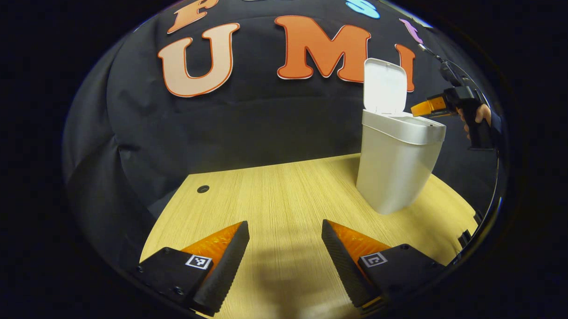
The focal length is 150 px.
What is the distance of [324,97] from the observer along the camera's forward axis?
1.583ft

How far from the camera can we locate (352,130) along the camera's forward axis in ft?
1.90

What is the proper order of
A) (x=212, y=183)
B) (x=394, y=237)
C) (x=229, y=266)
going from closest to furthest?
1. (x=229, y=266)
2. (x=394, y=237)
3. (x=212, y=183)

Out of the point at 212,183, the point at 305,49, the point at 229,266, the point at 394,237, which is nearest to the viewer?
the point at 229,266

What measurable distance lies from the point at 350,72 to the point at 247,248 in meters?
0.70

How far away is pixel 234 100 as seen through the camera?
0.45 metres

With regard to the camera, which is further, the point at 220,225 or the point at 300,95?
the point at 300,95

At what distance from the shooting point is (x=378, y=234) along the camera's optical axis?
282mm

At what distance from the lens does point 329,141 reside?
59.8 centimetres

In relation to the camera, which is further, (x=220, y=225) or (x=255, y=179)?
(x=255, y=179)

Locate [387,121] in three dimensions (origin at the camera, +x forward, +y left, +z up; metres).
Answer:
(0.256, -0.224, 0.095)

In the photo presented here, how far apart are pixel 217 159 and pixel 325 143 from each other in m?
0.46

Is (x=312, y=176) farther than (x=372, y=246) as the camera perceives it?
Yes

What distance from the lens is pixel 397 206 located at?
31.7 centimetres

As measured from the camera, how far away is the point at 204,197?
0.48 m

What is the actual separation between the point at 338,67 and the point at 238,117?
16.31 inches

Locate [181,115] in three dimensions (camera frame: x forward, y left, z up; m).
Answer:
(0.432, 0.374, 0.187)

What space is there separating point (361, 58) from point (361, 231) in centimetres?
65.6

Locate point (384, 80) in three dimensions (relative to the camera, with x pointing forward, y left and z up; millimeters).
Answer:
(317, -308, 275)

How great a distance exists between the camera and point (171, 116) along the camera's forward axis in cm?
42.2

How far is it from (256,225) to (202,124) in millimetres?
427

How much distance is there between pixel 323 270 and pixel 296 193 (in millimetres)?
295

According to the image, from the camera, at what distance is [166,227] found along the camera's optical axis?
0.33 m
